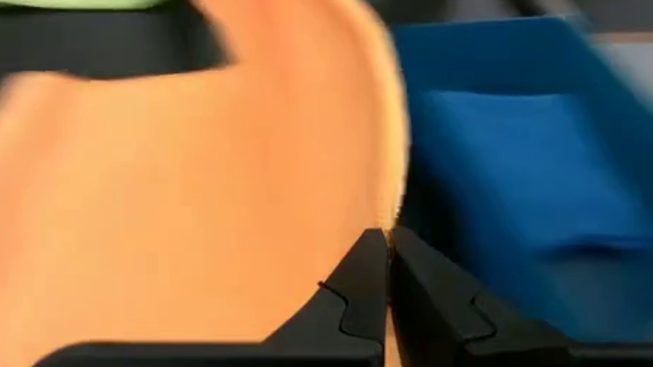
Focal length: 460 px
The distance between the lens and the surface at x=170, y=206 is 11.5 in.
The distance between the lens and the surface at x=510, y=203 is 13.0 in.
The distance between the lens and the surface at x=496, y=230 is 10.7 in.
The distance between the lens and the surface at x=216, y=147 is 12.5 in.
